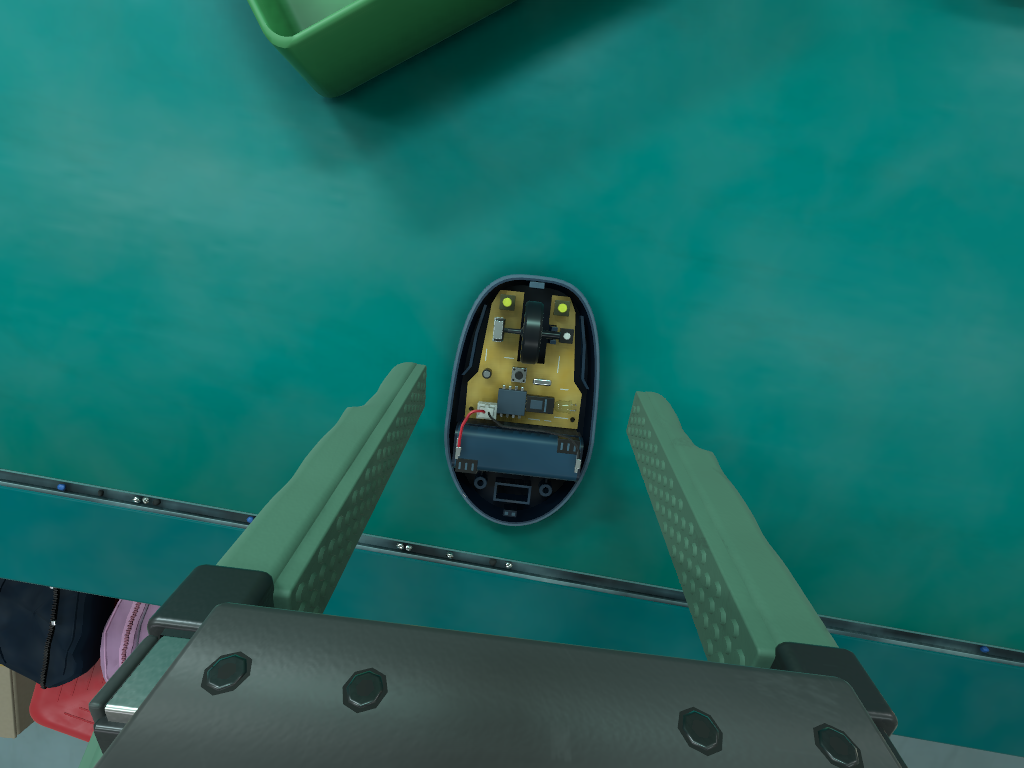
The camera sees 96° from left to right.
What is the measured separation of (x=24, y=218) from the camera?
0.650 ft

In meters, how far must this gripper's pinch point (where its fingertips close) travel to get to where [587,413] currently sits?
0.044

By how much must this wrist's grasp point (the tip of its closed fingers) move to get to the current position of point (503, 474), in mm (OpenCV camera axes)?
(-10, 35, 42)

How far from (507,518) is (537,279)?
10.4cm

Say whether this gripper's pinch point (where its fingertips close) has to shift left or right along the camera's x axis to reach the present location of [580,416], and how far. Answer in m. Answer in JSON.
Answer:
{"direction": "right", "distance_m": 0.024}

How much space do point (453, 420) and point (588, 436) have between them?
0.059m

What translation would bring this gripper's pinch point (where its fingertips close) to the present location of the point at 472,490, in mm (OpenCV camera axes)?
(-24, 43, 41)

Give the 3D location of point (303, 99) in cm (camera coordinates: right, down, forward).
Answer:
(-8.5, -11.6, 18.9)

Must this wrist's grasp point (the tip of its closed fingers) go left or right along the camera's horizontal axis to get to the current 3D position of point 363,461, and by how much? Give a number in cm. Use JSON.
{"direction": "left", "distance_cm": 4.0}

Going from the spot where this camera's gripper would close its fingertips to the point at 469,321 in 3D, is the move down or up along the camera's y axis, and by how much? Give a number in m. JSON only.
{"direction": "up", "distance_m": 0.031}

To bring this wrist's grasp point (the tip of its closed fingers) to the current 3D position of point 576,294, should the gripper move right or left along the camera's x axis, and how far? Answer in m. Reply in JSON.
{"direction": "right", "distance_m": 0.020}

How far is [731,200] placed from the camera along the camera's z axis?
0.631ft

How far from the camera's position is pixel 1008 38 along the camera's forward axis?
18.2 cm

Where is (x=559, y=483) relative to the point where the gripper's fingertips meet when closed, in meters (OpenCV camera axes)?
(0.016, 0.040, 0.042)

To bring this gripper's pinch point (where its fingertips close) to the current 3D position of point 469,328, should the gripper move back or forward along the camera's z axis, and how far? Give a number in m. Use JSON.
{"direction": "forward", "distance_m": 0.025}

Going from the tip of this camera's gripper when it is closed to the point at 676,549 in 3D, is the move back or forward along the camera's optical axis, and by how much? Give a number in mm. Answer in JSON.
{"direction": "back", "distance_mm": 57}

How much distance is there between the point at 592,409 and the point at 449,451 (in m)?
0.063

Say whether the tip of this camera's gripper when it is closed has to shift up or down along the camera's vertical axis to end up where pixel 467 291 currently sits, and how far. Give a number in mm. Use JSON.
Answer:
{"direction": "up", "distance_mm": 45}

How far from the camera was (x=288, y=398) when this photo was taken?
0.683 ft

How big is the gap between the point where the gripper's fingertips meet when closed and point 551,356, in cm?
3.6
